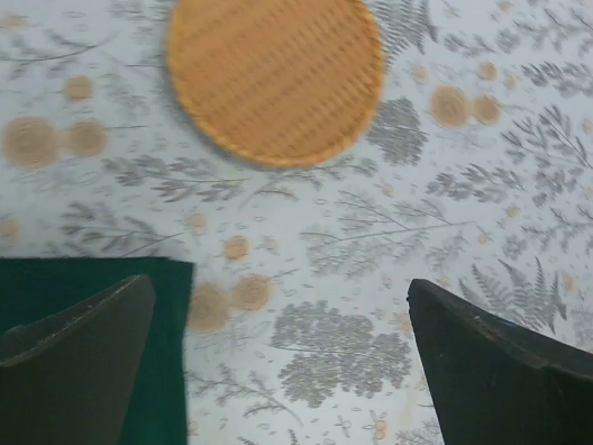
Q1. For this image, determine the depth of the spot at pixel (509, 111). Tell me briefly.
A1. In this image, the depth of the spot at pixel (509, 111) is roughly 434 mm.

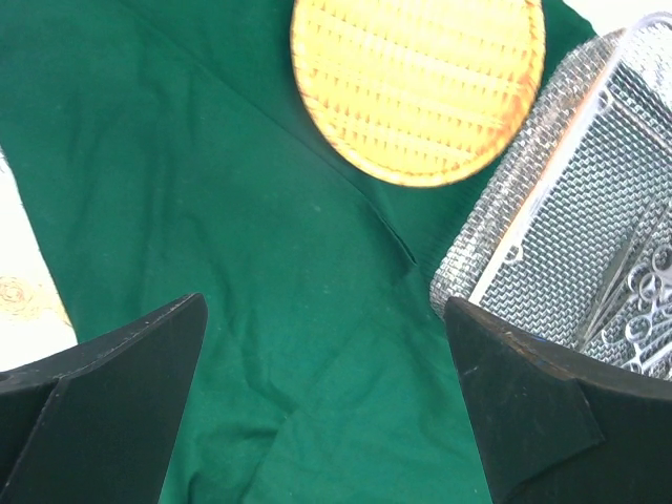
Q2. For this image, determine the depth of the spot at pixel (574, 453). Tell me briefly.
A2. In this image, the depth of the spot at pixel (574, 453) is roughly 72 mm.

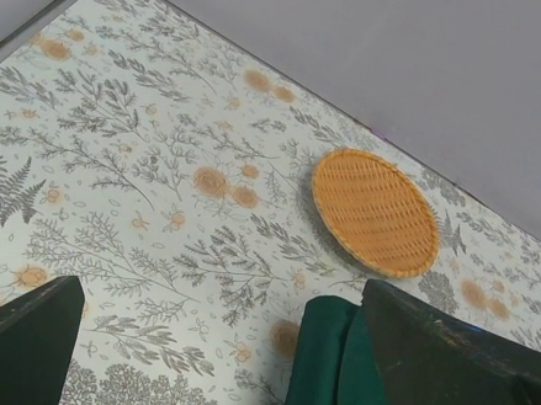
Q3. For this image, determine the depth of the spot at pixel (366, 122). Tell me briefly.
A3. In this image, the depth of the spot at pixel (366, 122) is roughly 738 mm.

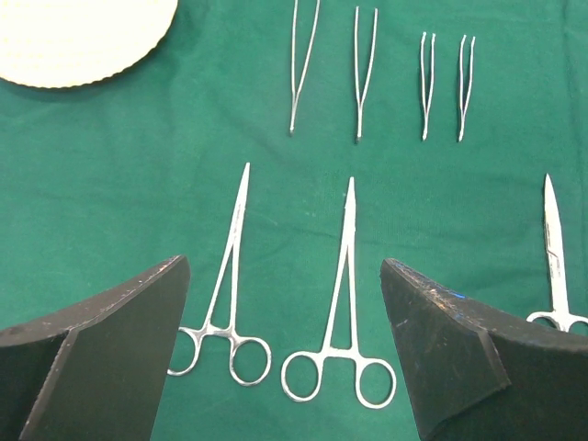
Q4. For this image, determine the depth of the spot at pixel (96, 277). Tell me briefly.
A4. In this image, the depth of the spot at pixel (96, 277) is roughly 253 mm.

